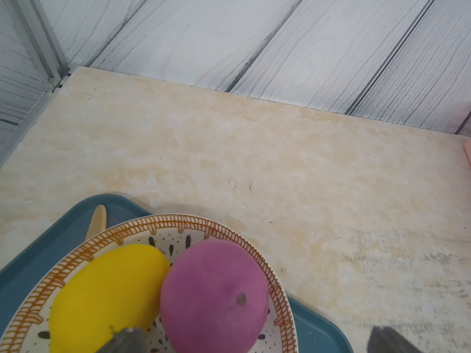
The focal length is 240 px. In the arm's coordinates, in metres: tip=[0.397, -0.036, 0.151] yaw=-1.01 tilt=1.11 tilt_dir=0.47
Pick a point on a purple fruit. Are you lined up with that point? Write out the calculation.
Purple fruit: pixel (214, 305)
Where the gripper would land if lowered straight down: (225, 348)
Offset right in the picture ~ -0.009 m
Offset up in the picture ~ 0.021 m
Picture right, in the arm's axes = (cos(yaw), sin(yaw)) = (cos(-1.01), sin(-1.01)) = (0.532, -0.847)
Picture up, in the arm's axes = (-sin(yaw), cos(yaw)) = (0.847, 0.532)
Move = offset right * picture right + offset up * picture up = -0.009 * (0.532, -0.847) + 0.021 * (0.847, 0.532) = (0.013, 0.019) m
New position = tip + move = (0.397, -0.036) + (0.013, 0.019) = (0.410, -0.017) m
Length of the move = sqrt(0.013**2 + 0.019**2) = 0.023 m
Lined up (within 0.02 m)? 0.023 >= 0.02, so no
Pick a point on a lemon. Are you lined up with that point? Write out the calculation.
Lemon: pixel (108, 296)
Where the gripper would land if lowered straight down: (225, 348)
Offset right in the picture ~ -0.081 m
Offset up in the picture ~ 0.029 m
Picture right, in the arm's axes = (cos(yaw), sin(yaw)) = (cos(-1.01), sin(-1.01)) = (0.532, -0.847)
Picture up, in the arm's axes = (-sin(yaw), cos(yaw)) = (0.847, 0.532)
Move = offset right * picture right + offset up * picture up = -0.081 * (0.532, -0.847) + 0.029 * (0.847, 0.532) = (-0.019, 0.084) m
New position = tip + move = (0.397, -0.036) + (-0.019, 0.084) = (0.378, 0.048) m
Length of the move = sqrt((-0.019)**2 + 0.084**2) = 0.086 m
Lined up (within 0.02 m)? 0.086 >= 0.02, so no
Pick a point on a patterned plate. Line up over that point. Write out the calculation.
Patterned plate: pixel (157, 226)
Where the gripper would land if lowered straight down: (225, 348)
Offset right in the picture ~ -0.064 m
Offset up in the picture ~ 0.092 m
Picture right, in the arm's axes = (cos(yaw), sin(yaw)) = (cos(-1.01), sin(-1.01)) = (0.532, -0.847)
Picture up, in the arm's axes = (-sin(yaw), cos(yaw)) = (0.847, 0.532)
Move = offset right * picture right + offset up * picture up = -0.064 * (0.532, -0.847) + 0.092 * (0.847, 0.532) = (0.044, 0.103) m
New position = tip + move = (0.397, -0.036) + (0.044, 0.103) = (0.441, 0.067) m
Length of the move = sqrt(0.044**2 + 0.103**2) = 0.112 m
Lined up before moving (within 0.02 m)? 0.112 >= 0.02, so no
